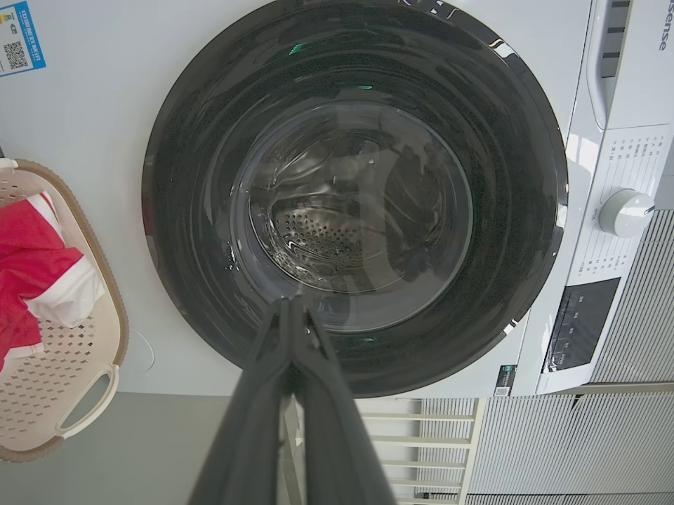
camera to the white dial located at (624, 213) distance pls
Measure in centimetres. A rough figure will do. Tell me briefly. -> The white dial located at (624, 213) is at a depth of 38 centimetres.
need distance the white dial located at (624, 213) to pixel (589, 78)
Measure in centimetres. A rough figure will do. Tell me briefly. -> The 3D distance between the white dial located at (624, 213) and pixel (589, 78) comes to 15 centimetres.
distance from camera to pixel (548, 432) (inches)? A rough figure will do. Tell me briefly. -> Measured from the camera, pixel (548, 432) is 61 inches away.
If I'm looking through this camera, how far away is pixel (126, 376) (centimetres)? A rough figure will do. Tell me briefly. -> The camera is separated from pixel (126, 376) by 51 centimetres.
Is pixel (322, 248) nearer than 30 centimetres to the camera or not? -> no
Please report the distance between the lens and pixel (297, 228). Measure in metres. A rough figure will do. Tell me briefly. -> Seen from the camera, pixel (297, 228) lies at a depth of 0.43 metres.
